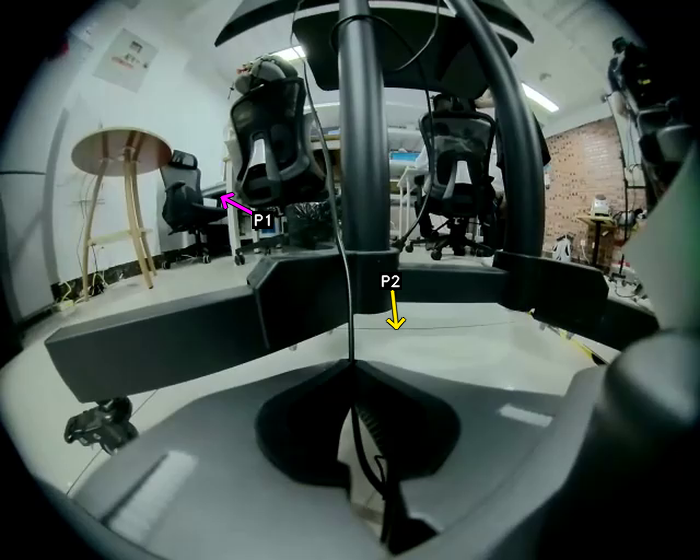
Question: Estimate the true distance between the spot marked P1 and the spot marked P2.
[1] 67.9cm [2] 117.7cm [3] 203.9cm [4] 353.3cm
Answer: 3

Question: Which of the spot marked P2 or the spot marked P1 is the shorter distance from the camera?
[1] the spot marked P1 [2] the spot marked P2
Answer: 2

